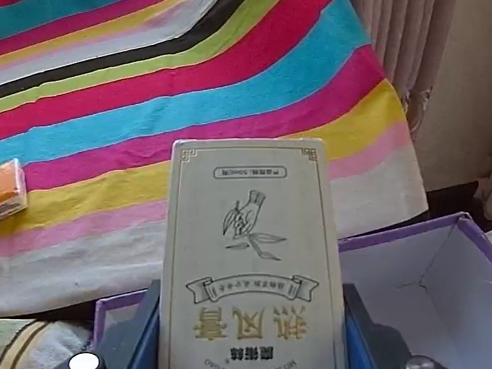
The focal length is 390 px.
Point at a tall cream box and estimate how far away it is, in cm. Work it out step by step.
Pixel: (252, 295)
Endpoints: (160, 297), (342, 295)
Size in the image = sqrt((342 - 160)^2 + (297 - 295)^2) = 182 px
Actual size ≈ 5.0 cm
Depth = focal length * actual size / size in the image = 390 * 5.0 / 182 = 10.7 cm
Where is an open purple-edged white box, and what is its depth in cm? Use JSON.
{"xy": [457, 276], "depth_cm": 30.8}
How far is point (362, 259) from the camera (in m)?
0.297
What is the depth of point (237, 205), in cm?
11.4
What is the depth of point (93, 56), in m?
0.508
